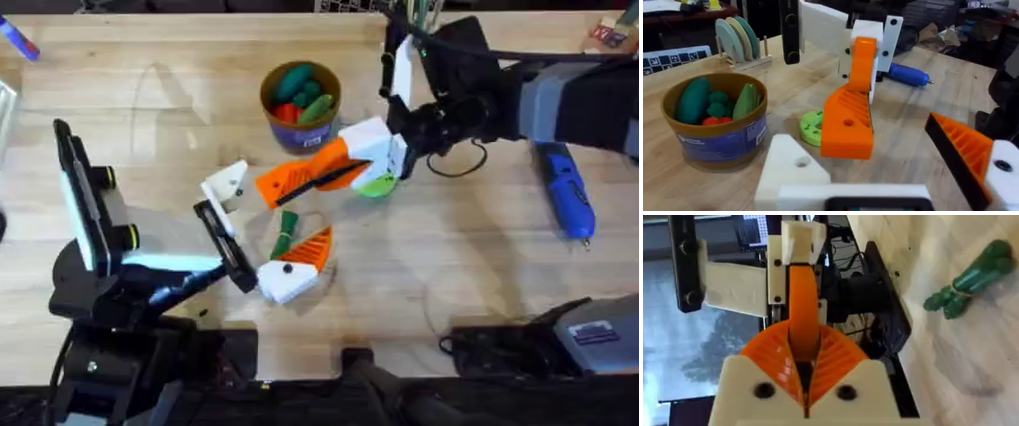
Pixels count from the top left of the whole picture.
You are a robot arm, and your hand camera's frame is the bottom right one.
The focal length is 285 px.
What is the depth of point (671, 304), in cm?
259.4
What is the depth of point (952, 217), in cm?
29.0
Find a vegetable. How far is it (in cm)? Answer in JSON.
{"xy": [971, 276], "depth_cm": 24.0}
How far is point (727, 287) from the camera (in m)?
0.357
